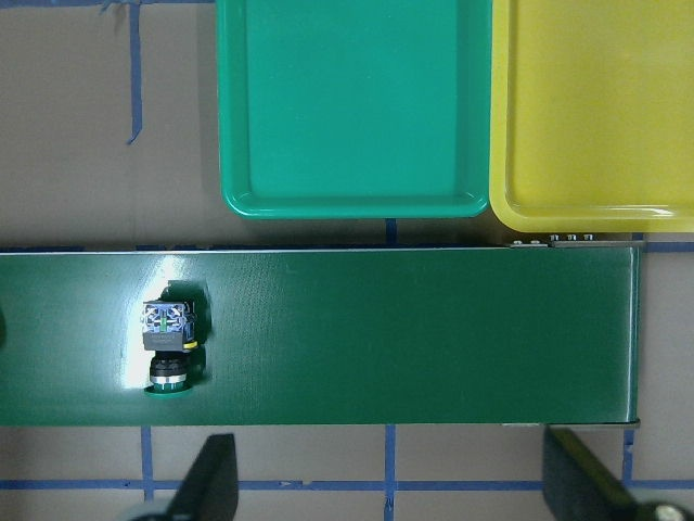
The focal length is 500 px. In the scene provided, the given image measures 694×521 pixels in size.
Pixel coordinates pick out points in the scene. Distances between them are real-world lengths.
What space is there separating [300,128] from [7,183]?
29.3 centimetres

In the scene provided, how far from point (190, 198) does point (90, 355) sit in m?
0.167

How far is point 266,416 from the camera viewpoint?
0.433m

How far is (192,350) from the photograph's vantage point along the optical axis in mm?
429

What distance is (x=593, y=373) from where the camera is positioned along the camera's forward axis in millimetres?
424

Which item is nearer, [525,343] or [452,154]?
[525,343]

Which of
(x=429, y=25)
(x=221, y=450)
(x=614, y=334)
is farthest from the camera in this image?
(x=429, y=25)

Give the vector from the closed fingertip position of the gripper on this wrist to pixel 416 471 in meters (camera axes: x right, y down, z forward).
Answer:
(0.056, 0.154, 0.346)

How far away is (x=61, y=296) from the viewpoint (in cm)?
42.8

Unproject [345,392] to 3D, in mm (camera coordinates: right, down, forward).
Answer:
(-3, 112, 430)

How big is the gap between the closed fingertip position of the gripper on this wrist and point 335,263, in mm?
269

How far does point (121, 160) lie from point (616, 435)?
0.557m

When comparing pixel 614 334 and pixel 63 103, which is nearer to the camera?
pixel 614 334

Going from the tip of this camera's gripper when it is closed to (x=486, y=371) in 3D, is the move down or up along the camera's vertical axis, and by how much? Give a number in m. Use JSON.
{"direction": "down", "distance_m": 0.036}

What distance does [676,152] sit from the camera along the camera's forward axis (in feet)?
1.573

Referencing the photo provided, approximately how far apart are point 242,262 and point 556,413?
11.60 inches

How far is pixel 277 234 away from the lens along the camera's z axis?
0.491 meters

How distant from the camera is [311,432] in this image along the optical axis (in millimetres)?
505

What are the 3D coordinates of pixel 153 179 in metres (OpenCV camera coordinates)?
(-0.190, -0.078, 0.488)

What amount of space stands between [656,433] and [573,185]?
0.263 meters

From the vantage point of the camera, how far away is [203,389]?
43.3cm

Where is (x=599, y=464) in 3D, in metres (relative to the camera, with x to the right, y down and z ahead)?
(0.061, 0.049, 0.122)

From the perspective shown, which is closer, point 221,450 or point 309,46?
point 221,450

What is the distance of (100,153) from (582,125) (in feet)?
1.519

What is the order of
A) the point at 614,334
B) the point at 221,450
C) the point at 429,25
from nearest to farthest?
the point at 221,450, the point at 614,334, the point at 429,25

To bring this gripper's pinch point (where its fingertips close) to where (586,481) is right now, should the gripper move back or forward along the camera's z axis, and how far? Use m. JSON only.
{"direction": "back", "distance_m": 0.042}

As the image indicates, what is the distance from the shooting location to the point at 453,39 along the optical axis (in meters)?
0.471
